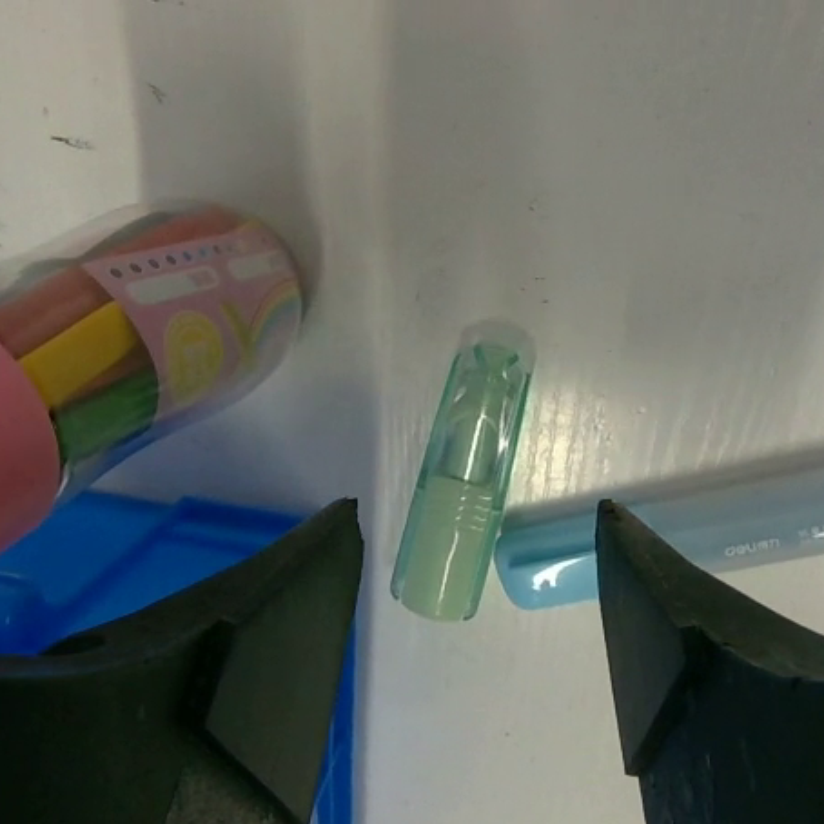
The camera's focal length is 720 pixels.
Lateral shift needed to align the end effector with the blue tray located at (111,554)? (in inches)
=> left: 3.9
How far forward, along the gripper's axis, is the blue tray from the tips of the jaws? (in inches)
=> 0.6
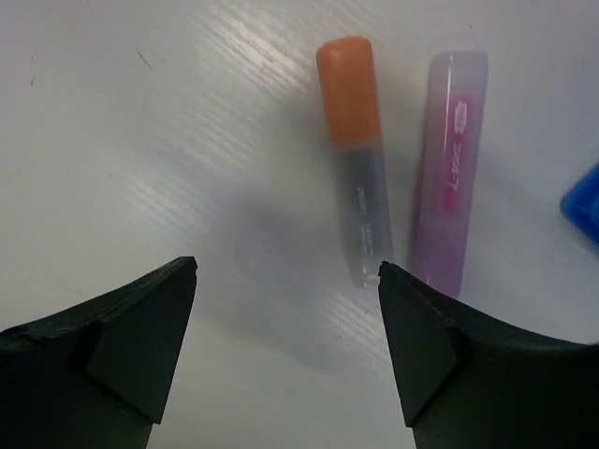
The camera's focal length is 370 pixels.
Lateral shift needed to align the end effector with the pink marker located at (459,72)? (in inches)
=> right: 3.0
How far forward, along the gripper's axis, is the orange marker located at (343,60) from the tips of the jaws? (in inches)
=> 2.7
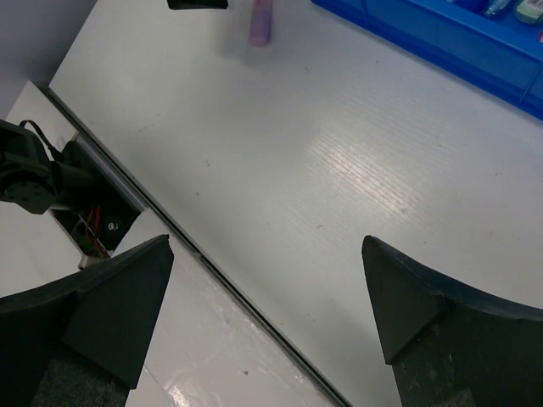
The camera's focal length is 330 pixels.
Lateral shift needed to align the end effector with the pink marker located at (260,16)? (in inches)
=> left: 0.7
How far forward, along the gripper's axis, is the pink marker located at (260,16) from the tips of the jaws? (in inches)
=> 13.3
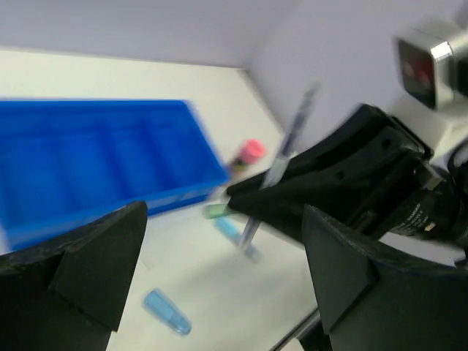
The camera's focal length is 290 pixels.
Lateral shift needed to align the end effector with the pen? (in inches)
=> right: 1.4
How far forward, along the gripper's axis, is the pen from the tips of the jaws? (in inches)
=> 2.2
